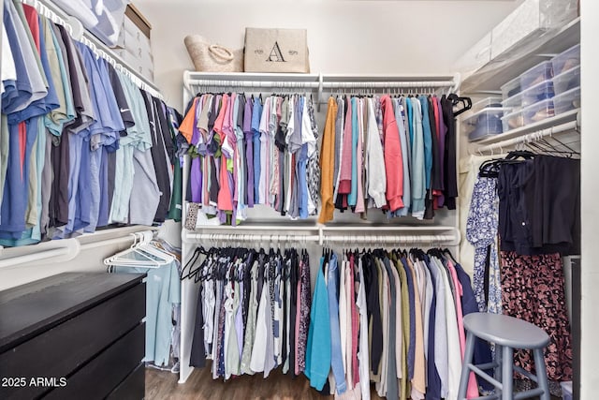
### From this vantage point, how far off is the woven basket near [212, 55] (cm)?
Approximately 193.2 centimeters.

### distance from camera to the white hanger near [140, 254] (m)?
About 1.894 meters from the camera.

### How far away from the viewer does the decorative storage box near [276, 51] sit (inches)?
75.6 inches, roughly.

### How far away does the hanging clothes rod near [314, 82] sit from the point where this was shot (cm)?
Roughly 192.7 centimeters from the viewpoint.

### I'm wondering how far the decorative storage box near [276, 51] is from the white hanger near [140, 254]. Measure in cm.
Somewhere around 144.0 centimeters.

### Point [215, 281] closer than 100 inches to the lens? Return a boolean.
true

